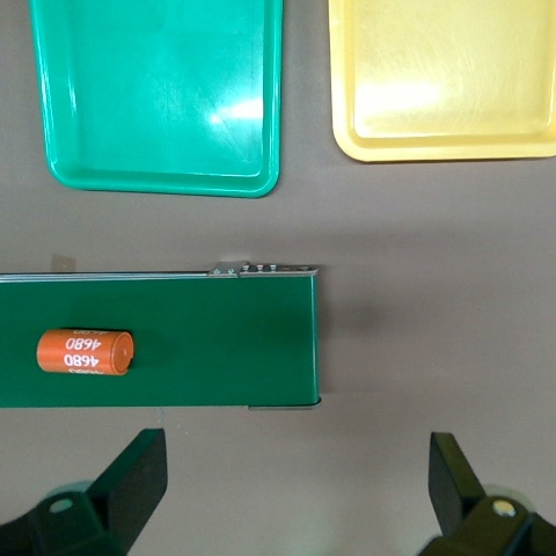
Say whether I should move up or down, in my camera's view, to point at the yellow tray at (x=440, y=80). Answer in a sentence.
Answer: Move up in the image.
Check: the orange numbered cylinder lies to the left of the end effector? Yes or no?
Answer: Yes.
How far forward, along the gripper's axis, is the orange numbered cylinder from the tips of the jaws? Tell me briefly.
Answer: Still 291 mm.
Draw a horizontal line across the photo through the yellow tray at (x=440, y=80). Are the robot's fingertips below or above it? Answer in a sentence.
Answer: In the photo, the robot's fingertips are below the yellow tray at (x=440, y=80).
